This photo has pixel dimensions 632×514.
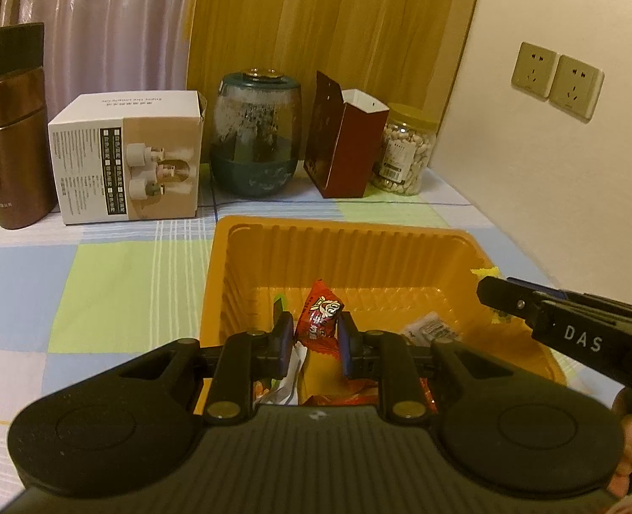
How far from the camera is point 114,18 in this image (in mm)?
768

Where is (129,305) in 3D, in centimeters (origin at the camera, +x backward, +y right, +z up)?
(-25.8, -17.5, -4.8)

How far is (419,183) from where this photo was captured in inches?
21.00

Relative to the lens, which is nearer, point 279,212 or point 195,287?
point 195,287

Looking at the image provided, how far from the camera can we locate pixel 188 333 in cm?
25.6

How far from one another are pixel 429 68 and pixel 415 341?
0.52 meters

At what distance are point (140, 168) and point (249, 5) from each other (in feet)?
0.95

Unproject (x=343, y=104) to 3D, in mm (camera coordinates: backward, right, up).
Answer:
(-377, 36, 197)

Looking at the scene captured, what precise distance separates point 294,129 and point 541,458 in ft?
1.40

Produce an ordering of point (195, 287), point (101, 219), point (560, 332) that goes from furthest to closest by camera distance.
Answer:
point (101, 219)
point (195, 287)
point (560, 332)

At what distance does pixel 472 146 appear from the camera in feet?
1.80

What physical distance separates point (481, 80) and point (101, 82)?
4.360 feet

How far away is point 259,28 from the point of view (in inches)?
14.92

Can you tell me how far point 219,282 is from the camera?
22.0 centimetres

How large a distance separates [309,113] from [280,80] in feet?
0.46

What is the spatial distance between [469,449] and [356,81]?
22.13 inches

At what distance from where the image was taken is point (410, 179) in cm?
51.2

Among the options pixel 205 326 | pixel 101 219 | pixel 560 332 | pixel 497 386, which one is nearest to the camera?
pixel 497 386

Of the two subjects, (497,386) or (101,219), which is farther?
(101,219)

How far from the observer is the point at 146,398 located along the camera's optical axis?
0.195 ft

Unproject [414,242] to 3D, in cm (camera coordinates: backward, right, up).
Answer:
(-32.2, 10.3, 1.5)

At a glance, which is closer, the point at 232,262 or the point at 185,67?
the point at 232,262

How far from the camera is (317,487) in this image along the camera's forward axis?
1.65 inches
